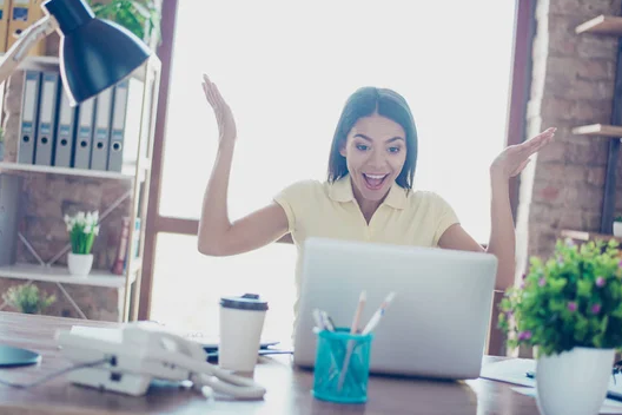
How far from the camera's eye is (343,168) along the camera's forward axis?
2.06 meters

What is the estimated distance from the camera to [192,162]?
3221 millimetres

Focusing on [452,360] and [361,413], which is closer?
[361,413]

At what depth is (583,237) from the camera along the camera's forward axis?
2946 millimetres

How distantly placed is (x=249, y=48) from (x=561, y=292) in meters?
2.38

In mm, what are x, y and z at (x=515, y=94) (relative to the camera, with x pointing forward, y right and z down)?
(3250, 889, -490)

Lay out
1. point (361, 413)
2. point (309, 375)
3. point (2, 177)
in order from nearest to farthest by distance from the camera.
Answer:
point (361, 413) < point (309, 375) < point (2, 177)

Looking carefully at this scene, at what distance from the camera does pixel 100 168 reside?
9.14 feet

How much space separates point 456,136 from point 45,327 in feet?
7.11

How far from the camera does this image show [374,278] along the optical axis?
1.24 meters

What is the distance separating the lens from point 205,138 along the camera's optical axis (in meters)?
3.21

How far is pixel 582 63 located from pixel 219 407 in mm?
2558

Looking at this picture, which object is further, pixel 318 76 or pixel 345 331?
pixel 318 76

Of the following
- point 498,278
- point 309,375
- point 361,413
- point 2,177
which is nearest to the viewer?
point 361,413

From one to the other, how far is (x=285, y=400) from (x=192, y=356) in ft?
0.51

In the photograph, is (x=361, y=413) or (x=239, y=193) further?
(x=239, y=193)

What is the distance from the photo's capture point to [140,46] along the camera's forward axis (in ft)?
3.79

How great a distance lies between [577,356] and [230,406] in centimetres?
51

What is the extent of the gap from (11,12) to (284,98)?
1.12 meters

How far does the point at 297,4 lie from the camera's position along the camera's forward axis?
3.24 metres

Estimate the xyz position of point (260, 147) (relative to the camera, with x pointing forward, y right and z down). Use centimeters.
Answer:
(318, -21, -25)

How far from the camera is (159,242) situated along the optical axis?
10.7 feet

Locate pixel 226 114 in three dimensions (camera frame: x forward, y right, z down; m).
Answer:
(1.71, -0.19, -0.21)
